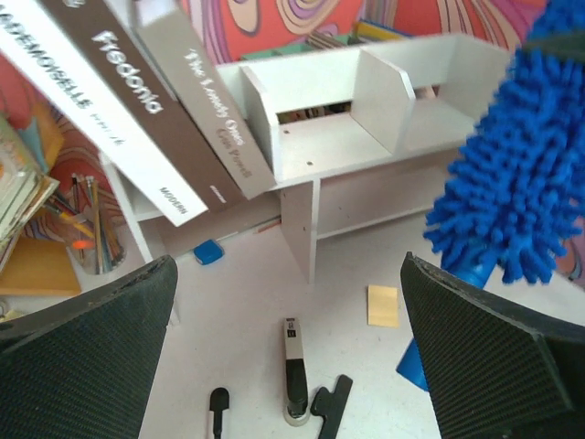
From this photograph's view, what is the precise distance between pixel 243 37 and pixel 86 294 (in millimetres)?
795

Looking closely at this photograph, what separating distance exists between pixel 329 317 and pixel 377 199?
22.6cm

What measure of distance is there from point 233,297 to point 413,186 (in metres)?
0.394

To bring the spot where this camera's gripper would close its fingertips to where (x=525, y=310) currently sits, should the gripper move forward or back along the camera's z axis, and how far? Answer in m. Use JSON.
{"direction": "back", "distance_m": 0.059}

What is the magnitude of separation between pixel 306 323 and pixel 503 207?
1.401ft

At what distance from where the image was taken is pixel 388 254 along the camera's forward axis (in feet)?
2.352

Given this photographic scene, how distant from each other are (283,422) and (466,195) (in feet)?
1.337

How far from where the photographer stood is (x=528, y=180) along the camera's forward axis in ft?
0.778

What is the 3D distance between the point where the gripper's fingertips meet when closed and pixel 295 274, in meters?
0.540

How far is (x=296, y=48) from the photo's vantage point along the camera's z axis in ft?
2.752

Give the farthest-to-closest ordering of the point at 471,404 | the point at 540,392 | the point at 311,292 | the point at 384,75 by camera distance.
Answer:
the point at 311,292 → the point at 384,75 → the point at 471,404 → the point at 540,392

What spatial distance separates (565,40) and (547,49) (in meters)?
0.015

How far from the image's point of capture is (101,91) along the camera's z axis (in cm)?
30.0

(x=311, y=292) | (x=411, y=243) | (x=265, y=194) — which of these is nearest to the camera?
(x=311, y=292)

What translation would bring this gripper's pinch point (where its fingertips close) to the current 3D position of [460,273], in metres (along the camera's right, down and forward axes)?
(0.114, 0.019, 0.090)

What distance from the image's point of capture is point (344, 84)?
57.6cm

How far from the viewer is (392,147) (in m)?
0.526

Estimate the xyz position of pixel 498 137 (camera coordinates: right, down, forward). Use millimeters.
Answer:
(149, -59, 257)

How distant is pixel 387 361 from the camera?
0.555 meters

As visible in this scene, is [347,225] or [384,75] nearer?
[384,75]

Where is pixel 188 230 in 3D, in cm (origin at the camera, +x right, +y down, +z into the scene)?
(-21.7, 2.5, 74.9)

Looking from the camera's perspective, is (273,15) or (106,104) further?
(273,15)

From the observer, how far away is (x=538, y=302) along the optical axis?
62.9 centimetres

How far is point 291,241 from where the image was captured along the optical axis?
2.327 ft

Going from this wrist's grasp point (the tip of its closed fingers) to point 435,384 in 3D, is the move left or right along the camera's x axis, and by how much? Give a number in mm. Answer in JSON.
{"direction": "right", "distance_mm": 48}

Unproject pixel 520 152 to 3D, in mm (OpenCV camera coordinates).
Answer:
(158, -46, 247)

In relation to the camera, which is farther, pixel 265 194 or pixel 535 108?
pixel 265 194
